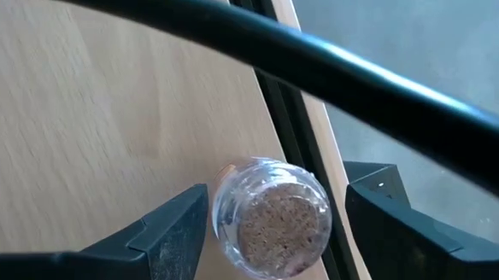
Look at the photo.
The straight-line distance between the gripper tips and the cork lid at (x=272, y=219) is 1.6 cm.
